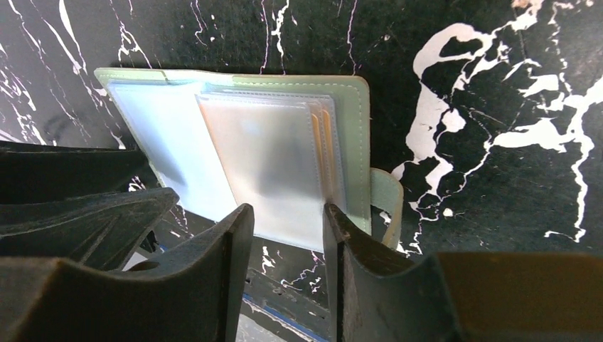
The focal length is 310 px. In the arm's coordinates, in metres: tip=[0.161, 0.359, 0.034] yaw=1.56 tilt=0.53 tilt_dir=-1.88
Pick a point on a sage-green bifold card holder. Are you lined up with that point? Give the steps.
Sage-green bifold card holder: pixel (249, 139)
Where the gripper would land: (301, 190)
Offset right in the image ≈ -0.029 m
Offset up in the image ≈ 0.024 m
Image right, in the arm's axes = (cos(yaw), sin(yaw)) = (cos(1.56), sin(1.56)) = (0.011, 1.000)
Image up, in the arm's axes = (-sin(yaw), cos(yaw)) = (-1.000, 0.011)
Move = offset right × image right + offset up × image up = -0.029 × (0.011, 1.000) + 0.024 × (-1.000, 0.011) = (-0.024, -0.029) m
New position = tip + move = (0.161, 0.359) + (-0.024, -0.029) = (0.137, 0.330) m
Distance to move = √((-0.024)² + (-0.029)²) = 0.038 m
Lined up (within 0.02 m)? 0.038 ≥ 0.02, so no
